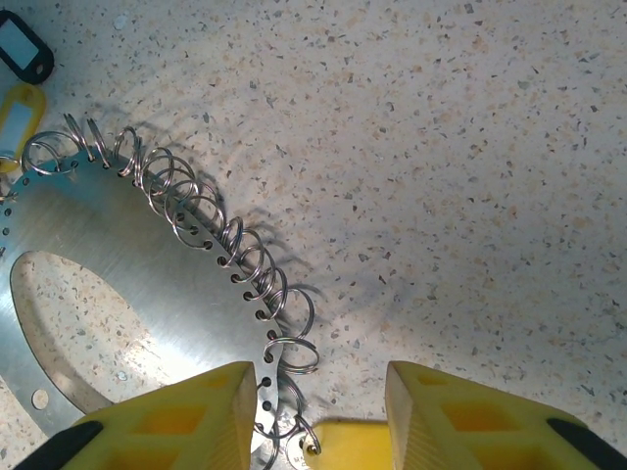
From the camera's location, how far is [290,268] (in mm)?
166

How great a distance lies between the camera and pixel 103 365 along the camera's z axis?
180 mm

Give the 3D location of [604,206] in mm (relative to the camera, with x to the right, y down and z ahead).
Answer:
(111, -13, 145)

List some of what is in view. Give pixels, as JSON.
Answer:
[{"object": "keyring", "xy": [127, 264]}]

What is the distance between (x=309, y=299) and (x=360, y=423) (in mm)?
55

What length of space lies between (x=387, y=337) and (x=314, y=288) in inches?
1.42

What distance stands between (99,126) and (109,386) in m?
0.127

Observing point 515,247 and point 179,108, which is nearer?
point 515,247

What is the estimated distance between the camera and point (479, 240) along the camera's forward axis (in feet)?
0.501

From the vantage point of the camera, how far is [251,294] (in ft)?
0.551

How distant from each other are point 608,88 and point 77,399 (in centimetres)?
26.7

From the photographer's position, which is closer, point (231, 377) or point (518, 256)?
point (231, 377)

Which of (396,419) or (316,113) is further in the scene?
(316,113)

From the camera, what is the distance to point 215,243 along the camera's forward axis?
171 mm

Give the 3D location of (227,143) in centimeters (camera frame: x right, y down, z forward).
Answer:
(-4.0, -4.4, 17.6)

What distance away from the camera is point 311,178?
16.7cm

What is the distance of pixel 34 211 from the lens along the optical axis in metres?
0.190

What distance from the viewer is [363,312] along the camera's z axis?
15.9cm
